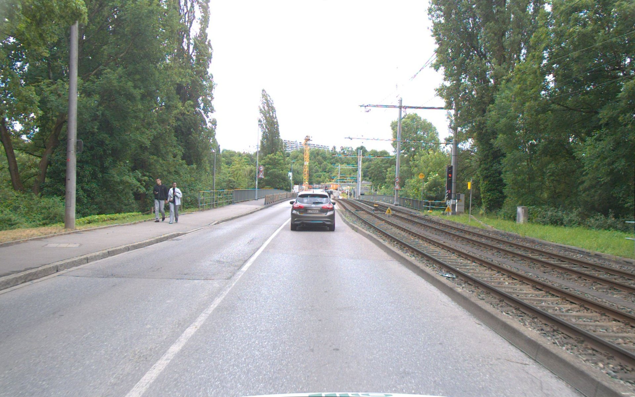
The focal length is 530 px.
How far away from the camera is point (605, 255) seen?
663 inches

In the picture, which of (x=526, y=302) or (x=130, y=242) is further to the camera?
(x=130, y=242)

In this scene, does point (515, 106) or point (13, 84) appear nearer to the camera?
point (13, 84)

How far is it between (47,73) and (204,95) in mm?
16201

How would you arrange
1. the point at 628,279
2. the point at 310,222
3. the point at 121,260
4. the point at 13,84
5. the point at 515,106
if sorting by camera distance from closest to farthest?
1. the point at 13,84
2. the point at 121,260
3. the point at 628,279
4. the point at 310,222
5. the point at 515,106

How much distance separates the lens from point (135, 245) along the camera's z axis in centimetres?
1391

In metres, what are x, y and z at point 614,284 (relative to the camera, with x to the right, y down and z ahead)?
(6.47, 1.88, 11.84)

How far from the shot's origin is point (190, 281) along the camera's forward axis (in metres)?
9.29

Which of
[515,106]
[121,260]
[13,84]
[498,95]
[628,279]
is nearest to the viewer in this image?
[13,84]

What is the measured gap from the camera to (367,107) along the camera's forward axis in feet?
136

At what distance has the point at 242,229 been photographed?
21228 millimetres

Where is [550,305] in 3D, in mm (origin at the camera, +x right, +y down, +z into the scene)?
(4107, 1902, 9636)

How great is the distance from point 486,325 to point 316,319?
6.69 feet

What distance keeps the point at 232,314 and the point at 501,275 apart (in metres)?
8.42

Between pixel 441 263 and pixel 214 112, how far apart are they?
114ft

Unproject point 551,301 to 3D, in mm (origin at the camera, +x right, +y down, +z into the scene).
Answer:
(4370, 1940, 10220)

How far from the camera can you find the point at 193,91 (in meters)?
43.6

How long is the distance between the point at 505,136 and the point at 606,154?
372 inches

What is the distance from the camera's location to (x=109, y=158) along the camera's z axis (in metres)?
26.7

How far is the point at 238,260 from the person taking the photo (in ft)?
39.9

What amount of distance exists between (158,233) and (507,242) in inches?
532

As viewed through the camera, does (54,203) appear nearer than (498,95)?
Yes

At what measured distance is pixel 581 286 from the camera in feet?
38.1
